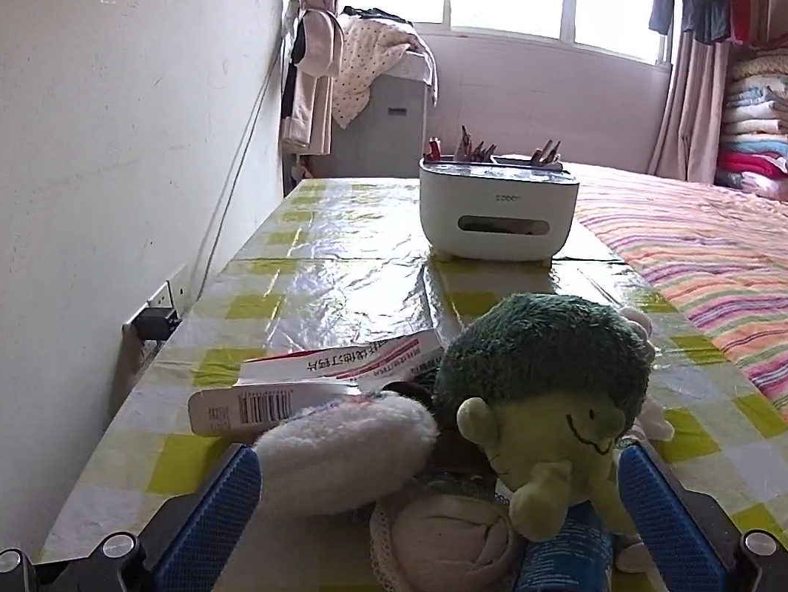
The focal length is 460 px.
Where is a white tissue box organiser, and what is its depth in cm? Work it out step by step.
Pixel: (499, 204)
Edge pixels: (418, 202), (575, 205)
Span in pixels = √((575 - 418)² + (205 - 202)²) = 157 px
Real span ≈ 19.8 cm
Distance from the camera = focal length · real span / span in pixels = 460 · 19.8 / 157 = 58.0 cm
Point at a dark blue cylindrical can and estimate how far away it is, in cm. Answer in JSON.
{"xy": [558, 589], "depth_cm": 15.2}
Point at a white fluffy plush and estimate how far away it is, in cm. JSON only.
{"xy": [339, 456], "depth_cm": 18.7}
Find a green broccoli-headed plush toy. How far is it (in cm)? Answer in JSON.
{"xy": [547, 389], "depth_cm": 18.8}
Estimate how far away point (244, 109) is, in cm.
110.2
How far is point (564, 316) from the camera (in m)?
0.193
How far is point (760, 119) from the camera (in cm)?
201.1
